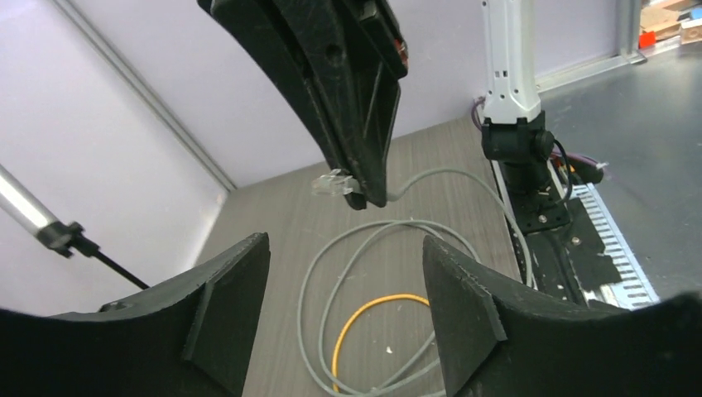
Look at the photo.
**distance camera pixel (455, 101)**
about 0.81 metres

**is pixel (324, 52) more distant from the lens than pixel (424, 309)
Write 1 for yes and 0 for no.**
0

**What's the z-distance of pixel (313, 55) from the camera?**
about 0.16 metres

**Report the depth value at pixel (498, 347).**
about 0.07 metres

**camera to pixel (307, 136) distance pls**
about 0.92 metres

**Distance, pixel (324, 52) to pixel (498, 347)?**
about 0.14 metres

**Please tell me the depth of pixel (461, 222) as seen from the camera.**
about 0.60 metres

**Please compute the straight-line distance between pixel (313, 55) and pixel (424, 309).**
about 0.44 metres

